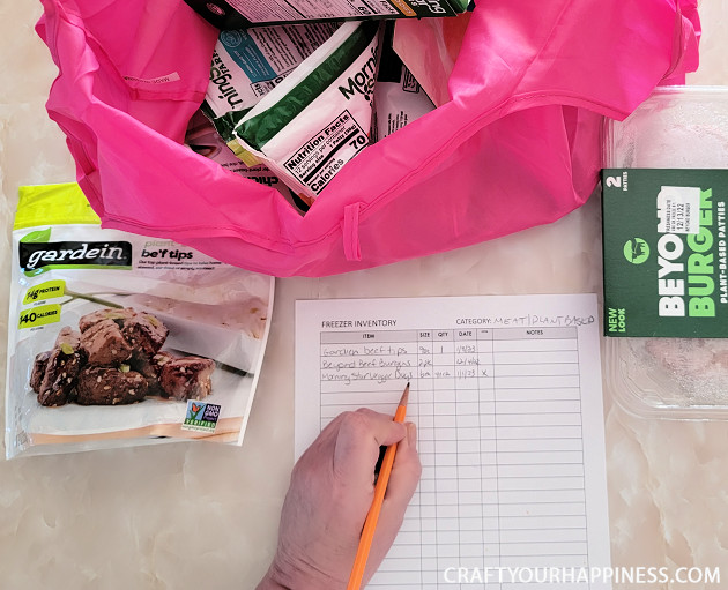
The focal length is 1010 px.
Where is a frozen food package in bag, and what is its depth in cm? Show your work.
Position in the image: (316, 113)
Endpoints: (276, 173), (378, 23)
Apparent size = sqrt((378 - 276)^2 + (173 - 23)^2) = 181 px
Actual size: about 11.5 cm
Depth = focal length * actual size / apparent size = 1010 * 11.5 / 181 = 64.2 cm
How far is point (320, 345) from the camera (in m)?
0.713
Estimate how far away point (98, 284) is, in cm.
71.1
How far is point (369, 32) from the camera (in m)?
0.648
